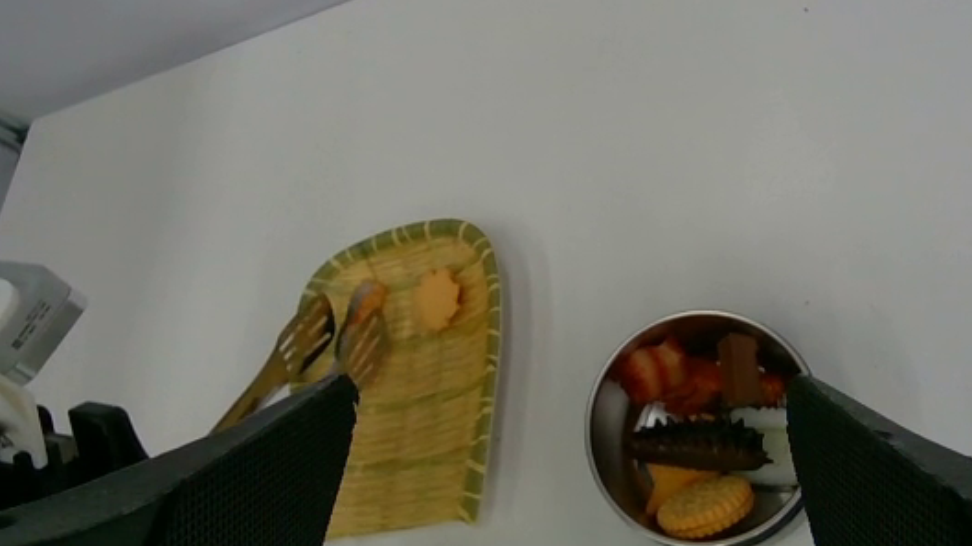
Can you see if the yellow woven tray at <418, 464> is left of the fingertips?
yes
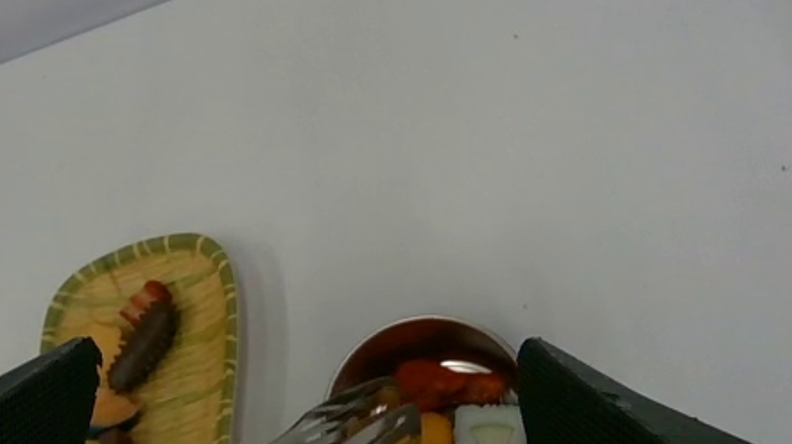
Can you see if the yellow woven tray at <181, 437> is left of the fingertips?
yes
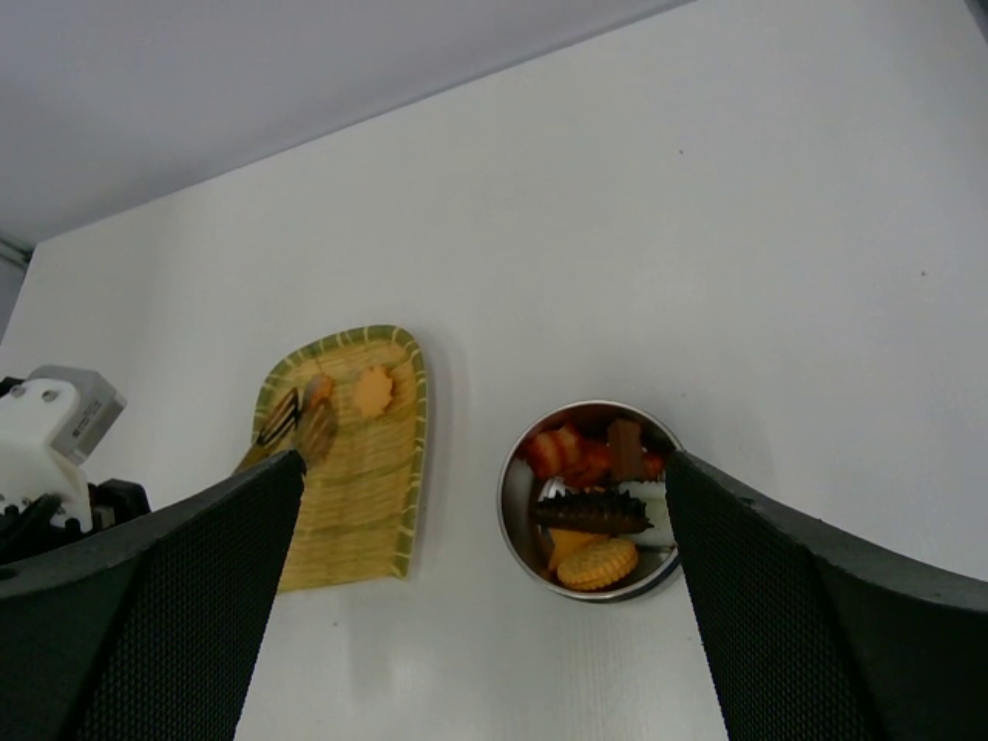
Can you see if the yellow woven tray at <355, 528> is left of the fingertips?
yes
